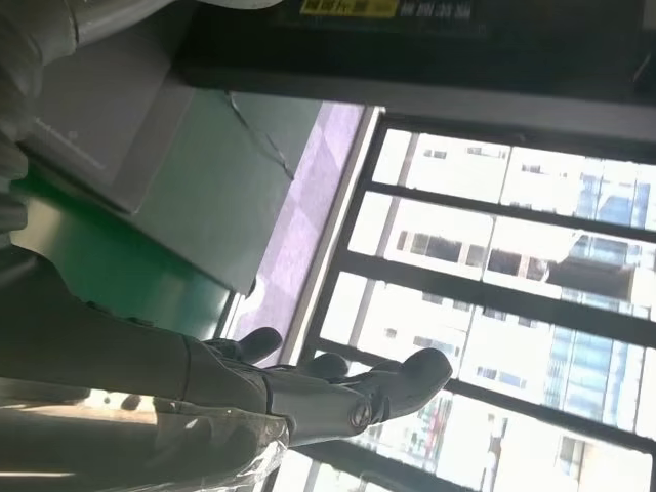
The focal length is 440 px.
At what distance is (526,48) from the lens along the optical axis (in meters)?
0.286

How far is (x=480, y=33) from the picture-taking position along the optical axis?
0.971ft

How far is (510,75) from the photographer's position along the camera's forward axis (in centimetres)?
28.7

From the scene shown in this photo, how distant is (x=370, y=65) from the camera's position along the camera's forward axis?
1.042 feet

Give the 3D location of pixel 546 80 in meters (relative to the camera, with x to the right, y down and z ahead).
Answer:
(0.139, -0.105, 0.280)

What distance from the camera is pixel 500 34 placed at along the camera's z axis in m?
0.292

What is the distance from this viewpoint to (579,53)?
0.275m

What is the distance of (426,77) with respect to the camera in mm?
304

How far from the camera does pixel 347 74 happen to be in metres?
0.322

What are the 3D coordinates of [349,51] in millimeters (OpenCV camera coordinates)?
(15, -142, 323)

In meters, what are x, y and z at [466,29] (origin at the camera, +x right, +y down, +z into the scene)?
(0.094, -0.147, 0.299)

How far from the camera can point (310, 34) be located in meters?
0.334
